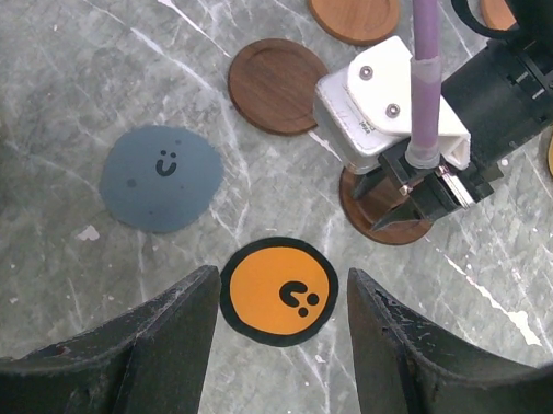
Of the pair the slate blue coaster and the lighter orange-brown wooden disc, the one farther out is the lighter orange-brown wooden disc.
The true width of the slate blue coaster is 8.2 cm.
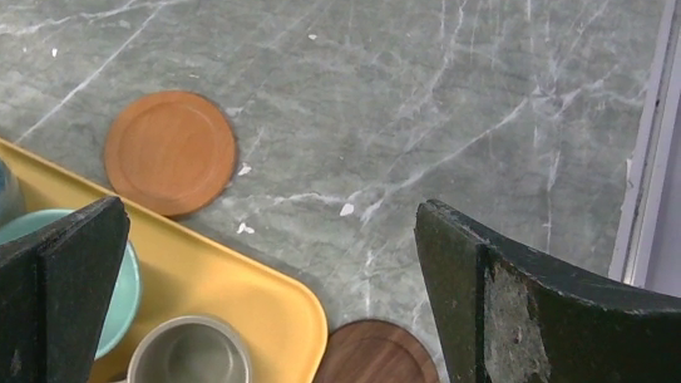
The true width of the orange coaster is 9.2 cm.
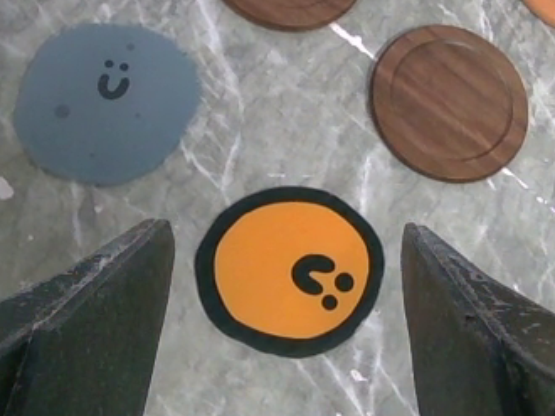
The true width of the black-rimmed orange coaster at pixel 288,270 is 8.7 cm.
